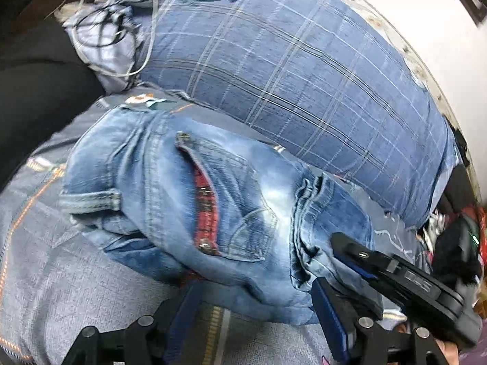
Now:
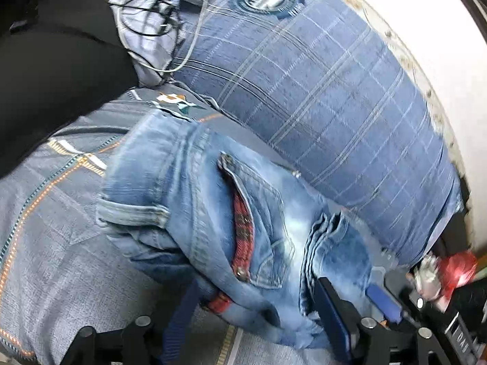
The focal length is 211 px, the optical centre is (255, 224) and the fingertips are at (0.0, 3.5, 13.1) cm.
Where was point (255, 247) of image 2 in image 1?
[222, 218]
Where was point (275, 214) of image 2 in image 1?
[245, 183]
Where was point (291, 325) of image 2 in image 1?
[281, 299]
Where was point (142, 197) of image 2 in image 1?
[95, 185]
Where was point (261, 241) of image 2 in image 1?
[229, 211]
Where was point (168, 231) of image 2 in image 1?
[124, 213]
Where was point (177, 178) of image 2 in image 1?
[127, 161]
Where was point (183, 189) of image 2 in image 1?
[134, 170]
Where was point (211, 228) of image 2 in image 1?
[167, 204]
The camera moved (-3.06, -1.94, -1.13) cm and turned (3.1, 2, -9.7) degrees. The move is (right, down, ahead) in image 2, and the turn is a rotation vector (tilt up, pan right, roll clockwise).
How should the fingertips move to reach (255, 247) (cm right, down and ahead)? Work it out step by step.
In image 1: (222, 218)
Lens distortion: small
With the camera's turn undone = (222, 218) rotated by (-3.1, -2, 9.7) degrees = (215, 223)
Disparity in x = 215 - 255 = -40 px
Pixels from centre = 215 - 255 = -40 px
Depth = (focal length · move right - pixels from centre · move ahead) / disparity = (211 · (-3.06) - (-40) · (-1.13)) / (-40) = (-645.66 - 45.2) / (-40) = -690.86 / (-40) = 17.3 cm
Right of the camera = (x - centre x) · depth / focal length = (255 - 255) · 17.3 / 211 = 0.0 cm
Down from the camera = (y - centre y) · depth / focal length = (247 - 224) · 17.3 / 211 = 1.9 cm
Offset = (right, down, depth) - fingertips = (0.0, 1.9, 17.3) - (0.0, 3.5, 13.1) = (0.0, -1.6, 4.2) cm
Between the fingers? no
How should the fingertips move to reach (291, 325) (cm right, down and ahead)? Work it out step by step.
In image 1: (281, 299)
Lens distortion: too large to triangulate
Depth by eye ≈ 20.4 cm
Right of the camera ≈ 3.8 cm
Down from the camera ≈ 10.8 cm
Offset = (right, down, depth) - fingertips = (3.8, 10.8, 20.4) - (0.0, 3.5, 13.1) = (3.8, 7.3, 7.3) cm
Between the fingers? no
